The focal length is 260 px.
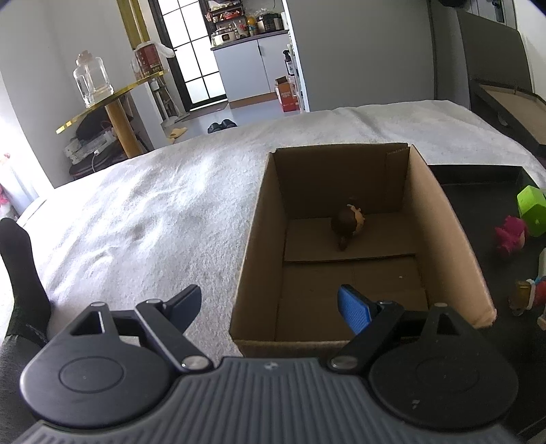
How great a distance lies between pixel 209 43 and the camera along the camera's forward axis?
2.382 m

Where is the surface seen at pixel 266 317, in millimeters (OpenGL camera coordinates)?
(-2, -67, -177)

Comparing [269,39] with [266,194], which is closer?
[266,194]

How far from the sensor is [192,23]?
7.200 ft

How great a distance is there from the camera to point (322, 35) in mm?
1112

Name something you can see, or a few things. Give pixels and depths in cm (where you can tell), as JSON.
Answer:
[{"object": "open cardboard box", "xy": [345, 246], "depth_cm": 24.6}, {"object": "glass jar", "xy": [92, 82]}, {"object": "white blanket", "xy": [154, 205], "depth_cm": 44.5}]

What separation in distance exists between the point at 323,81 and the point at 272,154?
1.358 meters

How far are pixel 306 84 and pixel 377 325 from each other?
154.0 cm

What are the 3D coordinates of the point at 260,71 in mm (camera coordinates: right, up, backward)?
(-83, 1580, -2254)

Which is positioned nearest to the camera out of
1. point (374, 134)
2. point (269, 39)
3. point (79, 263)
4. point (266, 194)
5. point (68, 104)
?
point (266, 194)

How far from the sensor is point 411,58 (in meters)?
1.127

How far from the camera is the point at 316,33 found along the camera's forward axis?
1.108m

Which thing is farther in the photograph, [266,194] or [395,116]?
[395,116]

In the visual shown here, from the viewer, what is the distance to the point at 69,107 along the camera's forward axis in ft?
3.778

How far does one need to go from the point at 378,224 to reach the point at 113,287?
351 mm

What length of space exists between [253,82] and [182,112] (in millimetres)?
1106

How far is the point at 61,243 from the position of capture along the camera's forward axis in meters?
0.449

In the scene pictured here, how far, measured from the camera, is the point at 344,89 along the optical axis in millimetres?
1327
